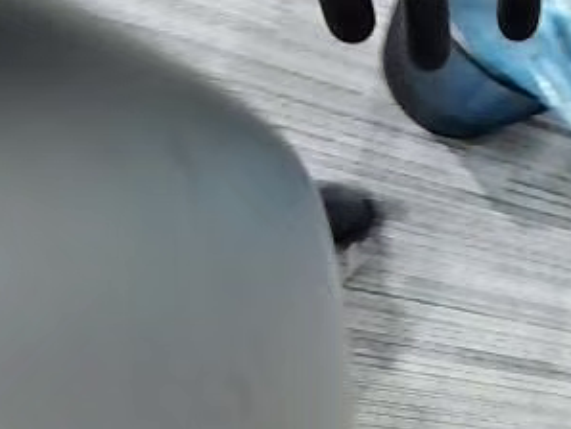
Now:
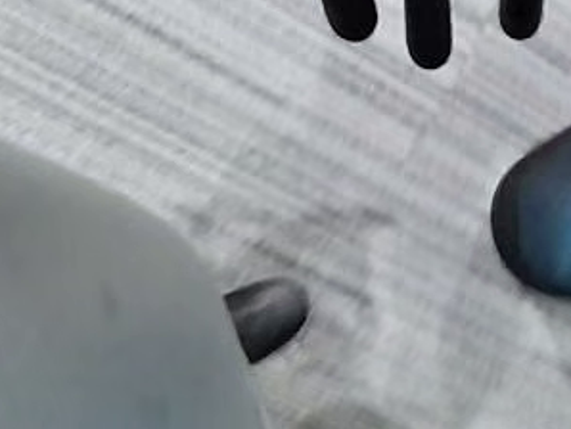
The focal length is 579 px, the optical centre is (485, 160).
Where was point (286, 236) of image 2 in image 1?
hidden
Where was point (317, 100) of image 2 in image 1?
out of view
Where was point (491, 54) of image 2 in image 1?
out of view
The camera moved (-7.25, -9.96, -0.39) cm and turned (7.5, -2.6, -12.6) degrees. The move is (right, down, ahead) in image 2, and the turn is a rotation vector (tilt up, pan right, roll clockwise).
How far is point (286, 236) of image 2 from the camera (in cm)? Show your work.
In image 1: hidden, so can't triangulate
Depth by eye ≈ 56.9 cm
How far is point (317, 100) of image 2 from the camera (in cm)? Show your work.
In image 1: out of view, so can't triangulate
Depth by eye ≈ 60.3 cm
